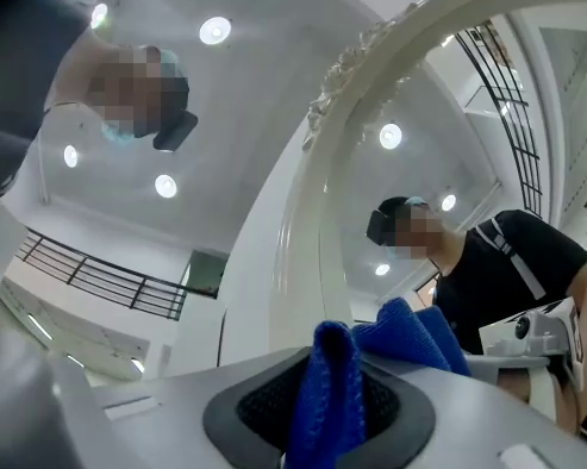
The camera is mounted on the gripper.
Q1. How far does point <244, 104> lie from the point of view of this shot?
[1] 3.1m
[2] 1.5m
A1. [1]

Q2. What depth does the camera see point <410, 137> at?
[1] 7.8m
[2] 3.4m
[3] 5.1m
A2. [2]

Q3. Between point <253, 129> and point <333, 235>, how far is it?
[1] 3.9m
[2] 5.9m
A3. [1]

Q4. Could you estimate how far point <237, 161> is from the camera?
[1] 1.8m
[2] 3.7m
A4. [2]

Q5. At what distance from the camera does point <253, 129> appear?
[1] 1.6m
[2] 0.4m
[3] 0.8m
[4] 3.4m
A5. [4]

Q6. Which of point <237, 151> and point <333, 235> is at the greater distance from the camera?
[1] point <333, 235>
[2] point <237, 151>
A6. [2]

